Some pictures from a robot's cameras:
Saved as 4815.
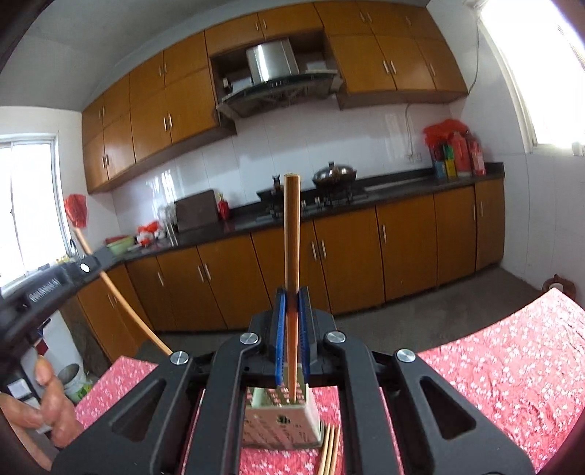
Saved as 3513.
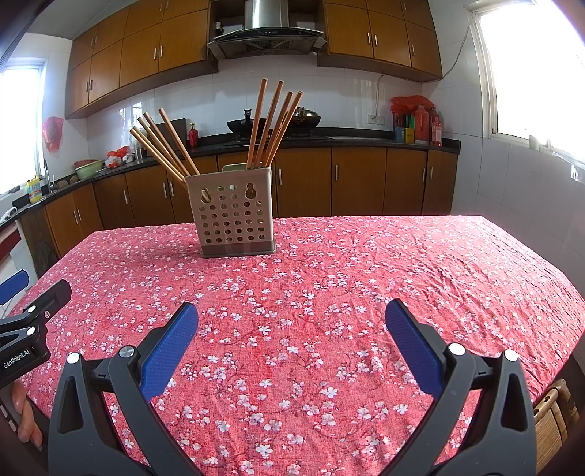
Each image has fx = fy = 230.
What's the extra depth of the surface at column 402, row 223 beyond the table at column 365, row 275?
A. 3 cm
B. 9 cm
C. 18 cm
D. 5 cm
C.
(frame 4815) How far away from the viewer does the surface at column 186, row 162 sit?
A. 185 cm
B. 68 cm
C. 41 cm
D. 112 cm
A.
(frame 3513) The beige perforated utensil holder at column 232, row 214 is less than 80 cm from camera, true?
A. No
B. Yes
B.
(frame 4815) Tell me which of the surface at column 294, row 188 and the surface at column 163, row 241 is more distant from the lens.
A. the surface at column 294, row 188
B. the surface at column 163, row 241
B.
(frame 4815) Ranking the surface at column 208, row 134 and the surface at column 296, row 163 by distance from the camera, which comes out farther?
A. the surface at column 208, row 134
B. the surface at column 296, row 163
B.
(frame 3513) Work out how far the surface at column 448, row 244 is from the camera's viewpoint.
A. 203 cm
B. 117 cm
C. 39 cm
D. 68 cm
C.
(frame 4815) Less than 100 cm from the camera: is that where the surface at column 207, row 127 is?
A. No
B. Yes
A.
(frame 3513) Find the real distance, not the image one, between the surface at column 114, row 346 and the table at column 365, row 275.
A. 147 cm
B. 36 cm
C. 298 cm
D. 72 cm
B.
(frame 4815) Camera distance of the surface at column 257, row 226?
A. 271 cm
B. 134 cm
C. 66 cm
B.
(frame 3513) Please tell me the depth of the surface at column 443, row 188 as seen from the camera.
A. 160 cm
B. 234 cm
A.
